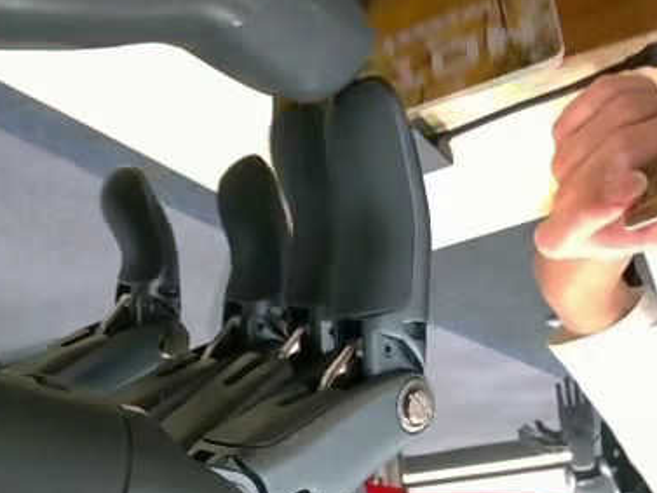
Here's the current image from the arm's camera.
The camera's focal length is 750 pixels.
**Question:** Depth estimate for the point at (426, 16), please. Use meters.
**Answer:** ~0.161 m.

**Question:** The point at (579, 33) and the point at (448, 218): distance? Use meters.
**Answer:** ~0.422 m.

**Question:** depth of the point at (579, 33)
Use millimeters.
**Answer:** ~153 mm.

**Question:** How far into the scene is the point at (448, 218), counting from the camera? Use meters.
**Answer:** ~0.572 m.

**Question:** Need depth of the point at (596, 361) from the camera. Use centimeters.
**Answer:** ~63.6 cm.

